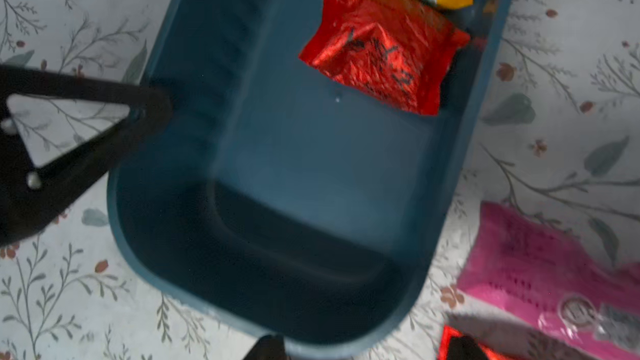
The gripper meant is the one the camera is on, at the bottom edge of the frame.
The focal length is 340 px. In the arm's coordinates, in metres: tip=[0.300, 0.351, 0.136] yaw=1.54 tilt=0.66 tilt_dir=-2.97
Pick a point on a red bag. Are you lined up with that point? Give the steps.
Red bag: at (385, 43)
Where the gripper would land, going straight down: (390, 306)
Gap right in the image ≈ -0.004 m
Gap up in the image ≈ 0.124 m
Image right, in the arm's axes = (cos(yaw), sin(yaw)) = (cos(1.54), sin(1.54)) = (0.031, 1.000)
Image up, in the arm's axes = (-sin(yaw), cos(yaw)) = (-1.000, 0.031)
Move = gap right · image right + gap up · image up = -0.004 · (0.031, 1.000) + 0.124 · (-1.000, 0.031) = (-0.124, 0.000) m
New position = tip + move = (0.300, 0.351) + (-0.124, 0.000) = (0.176, 0.351) m
Distance to move = √((-0.124)² + 0.000²) = 0.124 m
Lined up (within 0.02 m)? 0.124 ≥ 0.02, so no
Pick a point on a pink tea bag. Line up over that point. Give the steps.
Pink tea bag: at (634, 313)
Where the gripper would land, going straight down: (390, 306)
Gap right in the image ≈ 0.107 m
Gap up in the image ≈ -0.002 m
Image right, in the arm's axes = (cos(yaw), sin(yaw)) = (cos(1.54), sin(1.54)) = (0.031, 1.000)
Image up, in the arm's axes = (-sin(yaw), cos(yaw)) = (-1.000, 0.031)
Move = gap right · image right + gap up · image up = 0.107 · (0.031, 1.000) + (-0.002) · (-1.000, 0.031) = (0.005, 0.107) m
New position = tip + move = (0.300, 0.351) + (0.005, 0.107) = (0.305, 0.458) m
Distance to move = √(0.005² + 0.107²) = 0.107 m
Already lined up (within 0.02 m)? 0.107 ≥ 0.02, so no
